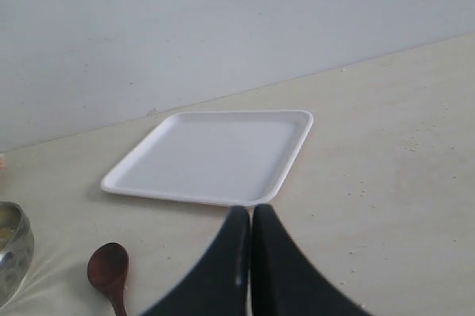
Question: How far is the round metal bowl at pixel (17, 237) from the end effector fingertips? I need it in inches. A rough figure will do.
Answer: 14 in from the fingertips.

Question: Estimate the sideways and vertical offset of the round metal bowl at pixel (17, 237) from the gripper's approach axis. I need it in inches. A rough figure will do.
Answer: Go 9 in left and 7 in down.

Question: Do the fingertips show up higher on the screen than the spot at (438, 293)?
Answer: Yes.

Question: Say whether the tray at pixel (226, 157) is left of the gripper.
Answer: Yes

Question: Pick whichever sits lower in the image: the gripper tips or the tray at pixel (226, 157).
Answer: The gripper tips are lower in the image.

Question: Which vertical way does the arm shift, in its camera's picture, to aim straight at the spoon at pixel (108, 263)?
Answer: Down, as the camera sees it.

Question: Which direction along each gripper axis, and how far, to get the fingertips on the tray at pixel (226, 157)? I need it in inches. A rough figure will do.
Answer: It's 1 in left, 6 in down and 15 in forward.

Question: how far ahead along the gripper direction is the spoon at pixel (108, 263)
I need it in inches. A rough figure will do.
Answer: The spoon at pixel (108, 263) is 9 in ahead.

